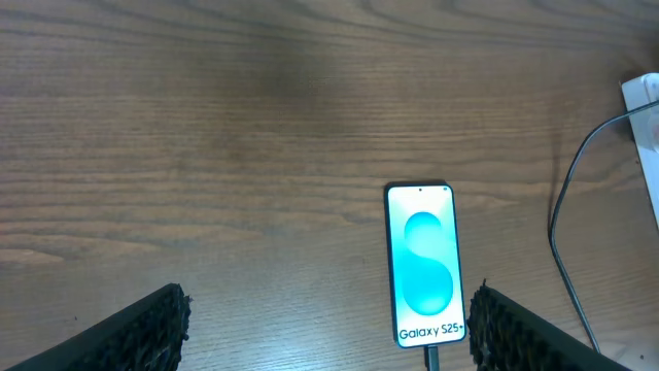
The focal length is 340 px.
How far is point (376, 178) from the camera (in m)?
0.343
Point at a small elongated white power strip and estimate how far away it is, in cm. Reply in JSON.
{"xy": [642, 88], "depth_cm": 42.2}
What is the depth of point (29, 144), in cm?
27.6
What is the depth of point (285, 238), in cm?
31.4
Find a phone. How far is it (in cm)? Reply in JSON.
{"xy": [419, 204], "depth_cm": 34.0}
